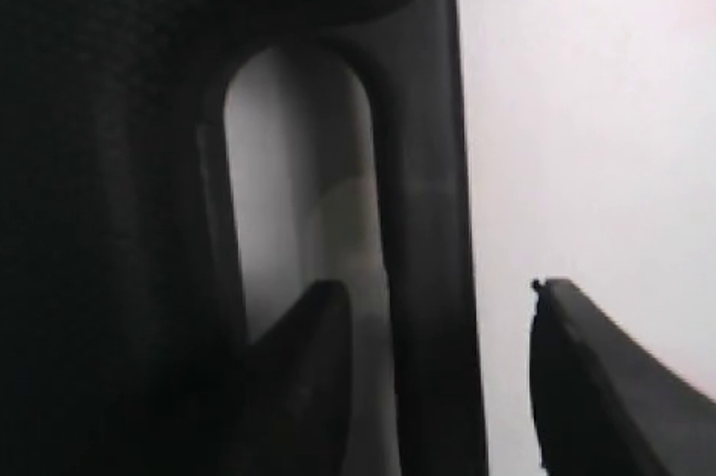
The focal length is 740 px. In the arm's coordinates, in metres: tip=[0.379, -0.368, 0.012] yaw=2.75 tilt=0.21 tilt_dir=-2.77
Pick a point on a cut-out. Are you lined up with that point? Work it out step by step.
Cut-out: pixel (296, 172)
Going straight down, the gripper lands at: (447, 365)
Gap right in the picture ≈ -0.024 m
Gap up in the picture ≈ 0.025 m
Picture right, in the arm's axes = (cos(yaw), sin(yaw)) = (cos(2.75), sin(2.75)) = (-0.924, 0.382)
Picture up, in the arm's axes = (-sin(yaw), cos(yaw)) = (-0.382, -0.924)
Move = gap right · picture right + gap up · picture up = -0.024 · (-0.924, 0.382) + 0.025 · (-0.382, -0.924) = (0.013, -0.032) m
Target = tip + move = (0.379, -0.368) + (0.013, -0.032) = (0.392, -0.400) m
Distance to move = √(0.013² + (-0.032)²) = 0.035 m
Lined up (within 0.02 m)? 0.035 ≥ 0.02, so no
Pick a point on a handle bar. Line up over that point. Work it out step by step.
Handle bar: pixel (422, 140)
Going straight down, the gripper lands at: (447, 365)
Gap right in the picture ≈ -0.005 m
Gap up in the picture ≈ 0.038 m
Picture right, in the arm's axes = (cos(yaw), sin(yaw)) = (cos(2.75), sin(2.75)) = (-0.924, 0.382)
Picture up, in the arm's axes = (-sin(yaw), cos(yaw)) = (-0.382, -0.924)
Move = gap right · picture right + gap up · picture up = -0.005 · (-0.924, 0.382) + 0.038 · (-0.382, -0.924) = (-0.010, -0.037) m
Target = tip + move = (0.379, -0.368) + (-0.010, -0.037) = (0.369, -0.405) m
Distance to move = √((-0.010)² + (-0.037)²) = 0.038 m
Lined up before moving (within 0.02 m)? 0.038 ≥ 0.02, so no
